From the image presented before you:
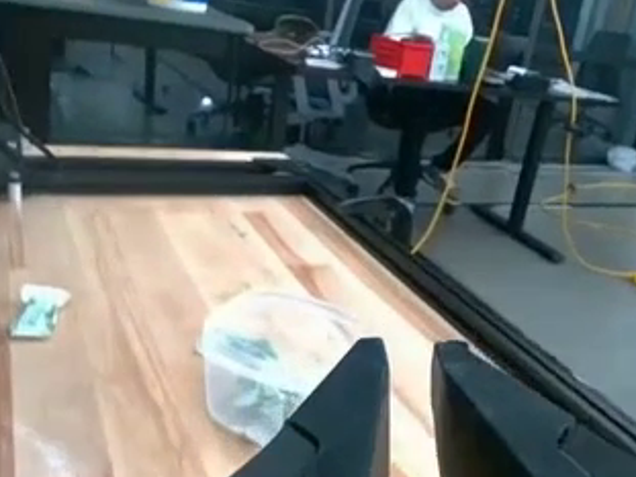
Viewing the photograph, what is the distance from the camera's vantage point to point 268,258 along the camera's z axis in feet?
2.023

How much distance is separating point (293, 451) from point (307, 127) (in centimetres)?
298.6

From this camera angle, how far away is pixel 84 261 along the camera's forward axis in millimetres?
556

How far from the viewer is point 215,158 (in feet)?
2.694

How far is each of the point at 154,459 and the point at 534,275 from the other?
8.966 feet

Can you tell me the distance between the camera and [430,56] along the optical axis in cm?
252.6

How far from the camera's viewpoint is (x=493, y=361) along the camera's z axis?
0.493 metres

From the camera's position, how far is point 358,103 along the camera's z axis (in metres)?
2.938

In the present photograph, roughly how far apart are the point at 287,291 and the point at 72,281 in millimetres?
168

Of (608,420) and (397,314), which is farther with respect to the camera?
(397,314)

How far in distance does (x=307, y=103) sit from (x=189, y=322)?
243.4 centimetres

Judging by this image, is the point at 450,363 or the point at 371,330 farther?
the point at 371,330

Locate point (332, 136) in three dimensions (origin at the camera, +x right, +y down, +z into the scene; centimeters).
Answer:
(7.1, -46.9, 306.3)

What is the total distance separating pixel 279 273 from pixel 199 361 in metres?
0.163

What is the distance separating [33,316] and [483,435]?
43.8cm

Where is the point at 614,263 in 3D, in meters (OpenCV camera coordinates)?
(1.396, 0.115, 3.036)

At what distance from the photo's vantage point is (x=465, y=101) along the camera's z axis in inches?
107.01

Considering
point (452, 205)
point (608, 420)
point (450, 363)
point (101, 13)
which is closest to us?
point (450, 363)

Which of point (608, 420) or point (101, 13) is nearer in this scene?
point (608, 420)

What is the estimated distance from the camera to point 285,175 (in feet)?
2.679

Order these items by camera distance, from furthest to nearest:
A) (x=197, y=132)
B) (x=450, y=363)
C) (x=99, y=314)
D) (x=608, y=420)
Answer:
(x=197, y=132), (x=99, y=314), (x=608, y=420), (x=450, y=363)

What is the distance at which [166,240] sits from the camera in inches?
24.29

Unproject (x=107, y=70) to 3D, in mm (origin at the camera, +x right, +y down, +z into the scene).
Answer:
(-1103, -882, 3571)
